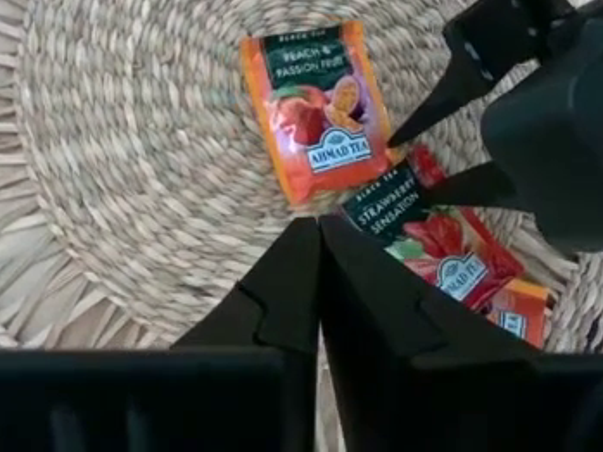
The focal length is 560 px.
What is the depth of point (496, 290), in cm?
24.8
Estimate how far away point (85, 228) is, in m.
0.228
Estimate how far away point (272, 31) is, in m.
0.262
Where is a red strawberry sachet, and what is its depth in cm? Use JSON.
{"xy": [441, 238], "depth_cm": 24.9}
